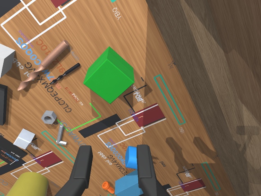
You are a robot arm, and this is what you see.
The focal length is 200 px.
Query: How far in the gripper's pointing direction does the block at (109,75) lie beyond the fingertips in mm? Number only.
Result: 106
Query: how much left or right till im lined up with the nut
I need it in mm.
Result: 114 left
Query: Tell me the sideways offset of the block at (109,75) relative to the end effector. I need it in mm.
Result: 9 left
